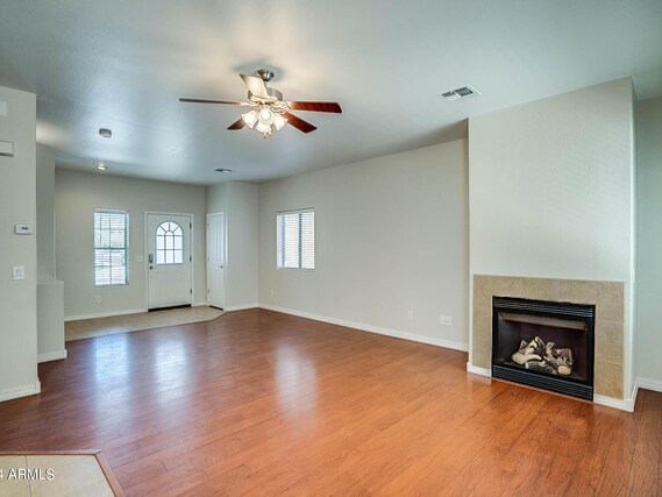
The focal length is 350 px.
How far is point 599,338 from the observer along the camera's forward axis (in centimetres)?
295

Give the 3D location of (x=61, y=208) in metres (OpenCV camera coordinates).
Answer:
(-4.77, -0.70, 6.43)

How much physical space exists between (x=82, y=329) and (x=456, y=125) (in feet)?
20.8

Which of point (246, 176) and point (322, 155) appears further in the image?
point (246, 176)

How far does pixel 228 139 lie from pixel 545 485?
452 centimetres

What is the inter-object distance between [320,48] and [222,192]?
18.5 ft

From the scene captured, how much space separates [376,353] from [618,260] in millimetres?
2720

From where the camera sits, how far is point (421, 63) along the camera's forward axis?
2637mm

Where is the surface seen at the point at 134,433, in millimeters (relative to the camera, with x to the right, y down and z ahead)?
(-1422, 1342, 2611)

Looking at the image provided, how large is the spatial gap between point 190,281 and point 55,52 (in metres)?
5.95

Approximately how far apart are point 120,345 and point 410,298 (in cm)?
409

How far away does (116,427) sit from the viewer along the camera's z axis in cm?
270

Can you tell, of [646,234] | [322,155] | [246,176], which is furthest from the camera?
[246,176]

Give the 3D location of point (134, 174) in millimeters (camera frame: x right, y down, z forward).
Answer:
(-3682, -1399, 6761)

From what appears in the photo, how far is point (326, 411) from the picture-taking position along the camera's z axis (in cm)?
291

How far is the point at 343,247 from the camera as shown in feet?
19.6

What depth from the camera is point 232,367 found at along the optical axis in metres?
4.01

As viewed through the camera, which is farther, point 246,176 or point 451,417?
point 246,176

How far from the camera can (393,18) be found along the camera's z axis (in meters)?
2.12

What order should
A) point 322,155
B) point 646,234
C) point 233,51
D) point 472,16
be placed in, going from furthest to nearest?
point 322,155 → point 646,234 → point 233,51 → point 472,16

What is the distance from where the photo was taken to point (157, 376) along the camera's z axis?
375 centimetres

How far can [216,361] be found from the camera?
4.22 m

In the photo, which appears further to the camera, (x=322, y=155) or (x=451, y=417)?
(x=322, y=155)
